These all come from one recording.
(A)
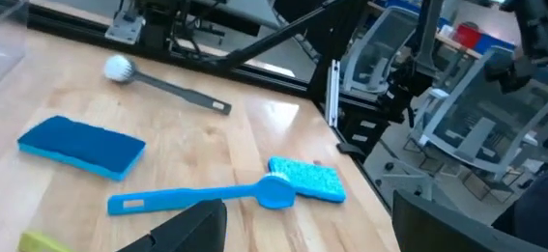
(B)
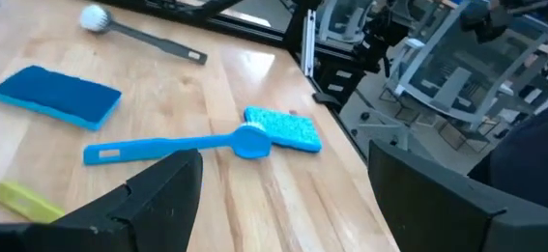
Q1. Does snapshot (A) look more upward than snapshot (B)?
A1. Yes.

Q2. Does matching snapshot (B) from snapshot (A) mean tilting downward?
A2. Yes.

